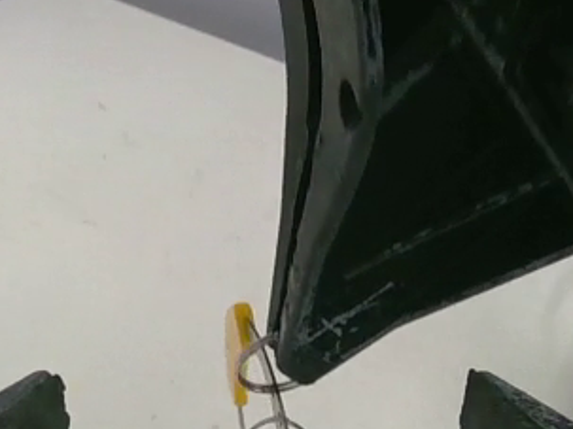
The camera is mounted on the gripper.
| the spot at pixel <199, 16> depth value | 85.8 cm |
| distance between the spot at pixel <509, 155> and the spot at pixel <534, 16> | 3.8 cm |
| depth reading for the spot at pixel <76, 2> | 81.3 cm |
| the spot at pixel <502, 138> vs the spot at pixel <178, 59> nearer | The spot at pixel <502, 138> |
